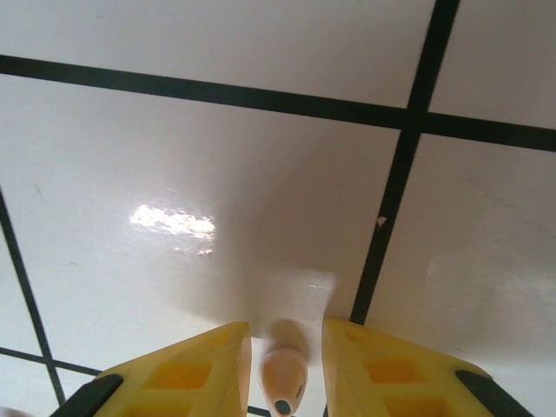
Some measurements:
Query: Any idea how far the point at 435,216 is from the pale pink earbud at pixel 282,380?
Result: 5.5 cm
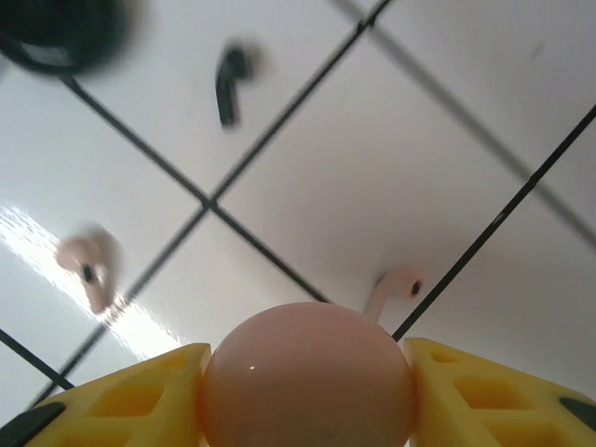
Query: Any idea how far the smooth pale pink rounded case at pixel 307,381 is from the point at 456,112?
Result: 13.3 cm
